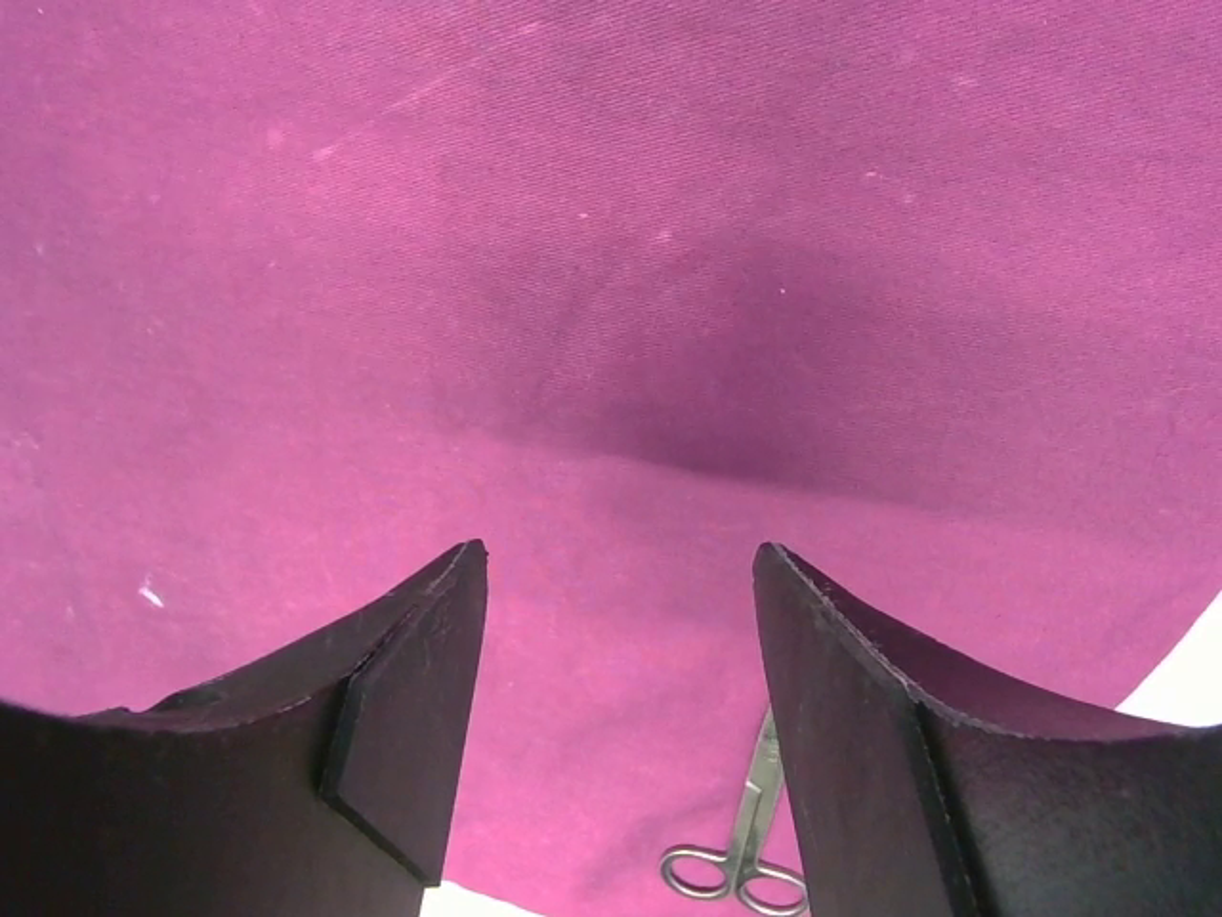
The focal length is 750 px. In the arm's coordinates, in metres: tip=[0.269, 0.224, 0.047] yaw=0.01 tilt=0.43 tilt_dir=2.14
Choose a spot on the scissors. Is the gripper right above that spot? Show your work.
Scissors: pixel (745, 849)
Going straight down, the gripper lands at: (656, 474)
Error right in the image ≈ 0.033 m
Error up in the image ≈ -0.143 m
Image right, in the arm's axes = (cos(yaw), sin(yaw)) = (cos(0.01), sin(0.01)) = (1.000, 0.010)
Image up, in the arm's axes = (-sin(yaw), cos(yaw)) = (-0.010, 1.000)
Move = error right × image right + error up × image up = 0.033 × (1.000, 0.010) + (-0.143) × (-0.010, 1.000) = (0.034, -0.143) m
Goal = tip + move = (0.269, 0.224) + (0.034, -0.143) = (0.303, 0.081) m
Distance to move = √(0.034² + (-0.143)²) = 0.147 m
Lined up (within 0.02 m)? 0.147 ≥ 0.02, so no
